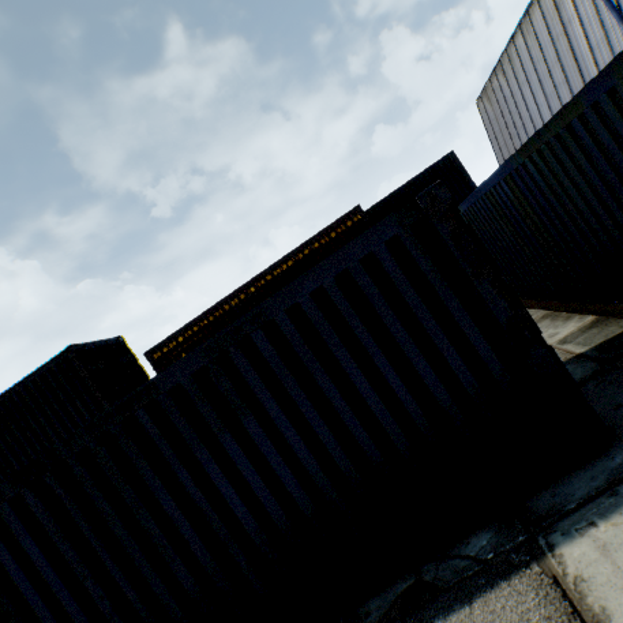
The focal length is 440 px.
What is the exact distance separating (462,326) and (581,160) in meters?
2.79

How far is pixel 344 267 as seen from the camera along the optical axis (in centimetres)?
427

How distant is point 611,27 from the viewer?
20075 millimetres

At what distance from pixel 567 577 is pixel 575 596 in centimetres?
18

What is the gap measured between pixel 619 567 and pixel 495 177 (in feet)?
20.8

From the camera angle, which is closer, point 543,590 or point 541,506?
point 543,590

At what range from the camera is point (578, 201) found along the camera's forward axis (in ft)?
18.3

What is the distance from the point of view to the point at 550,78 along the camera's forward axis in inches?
1038

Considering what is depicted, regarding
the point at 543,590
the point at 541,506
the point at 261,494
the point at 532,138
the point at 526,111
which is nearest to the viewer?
the point at 543,590

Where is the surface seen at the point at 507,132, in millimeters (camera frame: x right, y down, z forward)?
(16533, -15016, 35217)

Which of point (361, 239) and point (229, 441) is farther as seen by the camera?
point (229, 441)

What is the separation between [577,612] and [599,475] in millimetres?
1371

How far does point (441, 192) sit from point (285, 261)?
16.3 metres

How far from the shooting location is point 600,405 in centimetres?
463

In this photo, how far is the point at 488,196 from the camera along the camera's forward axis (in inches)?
331

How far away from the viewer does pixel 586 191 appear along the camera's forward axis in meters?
5.28

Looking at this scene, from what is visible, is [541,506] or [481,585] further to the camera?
[541,506]

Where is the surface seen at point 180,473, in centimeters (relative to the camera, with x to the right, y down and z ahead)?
(-132, 166, 461)

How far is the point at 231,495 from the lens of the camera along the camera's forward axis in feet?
14.9

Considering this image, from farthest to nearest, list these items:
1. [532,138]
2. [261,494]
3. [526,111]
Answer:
[526,111], [532,138], [261,494]

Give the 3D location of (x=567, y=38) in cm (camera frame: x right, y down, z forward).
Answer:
(1454, -1545, 2345)

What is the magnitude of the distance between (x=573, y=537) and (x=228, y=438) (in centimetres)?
319

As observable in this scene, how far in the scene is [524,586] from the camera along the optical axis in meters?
3.19
